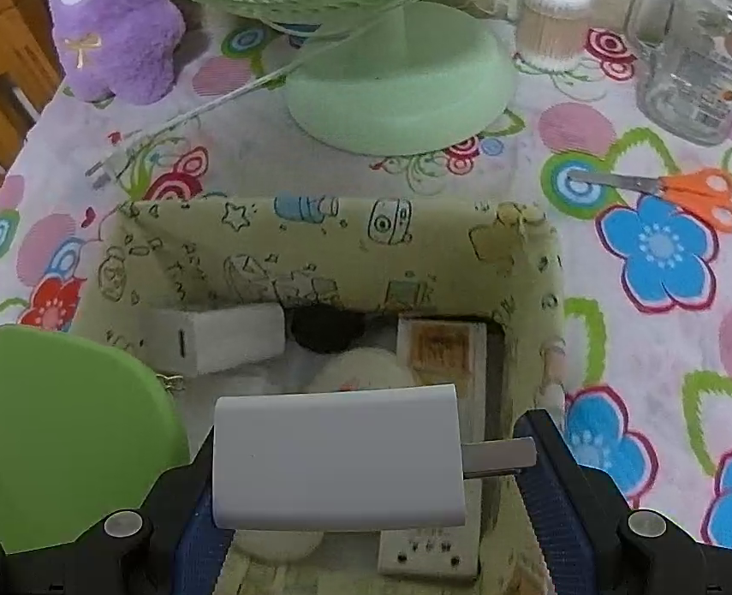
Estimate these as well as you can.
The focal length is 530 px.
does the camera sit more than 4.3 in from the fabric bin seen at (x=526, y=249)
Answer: Yes.
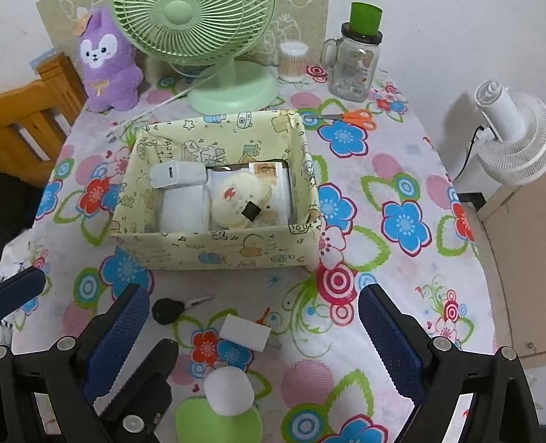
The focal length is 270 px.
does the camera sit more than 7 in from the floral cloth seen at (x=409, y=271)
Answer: Yes.
